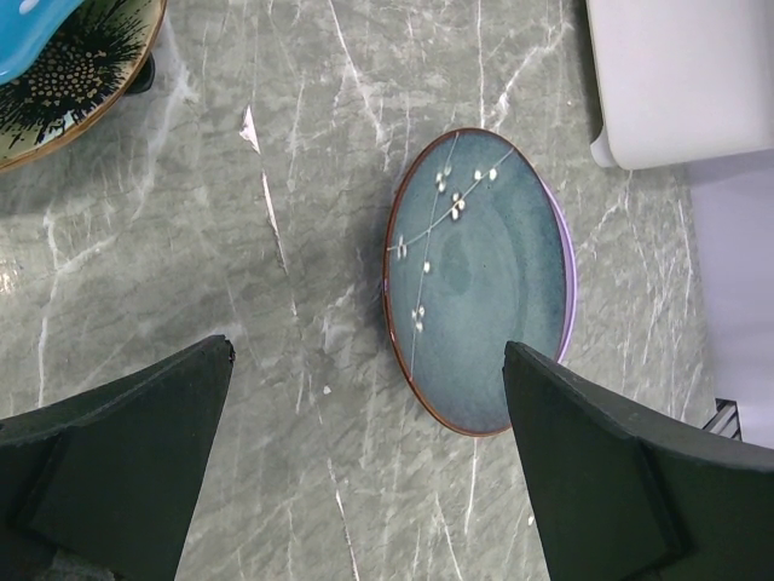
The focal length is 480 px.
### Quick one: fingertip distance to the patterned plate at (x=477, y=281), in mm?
216

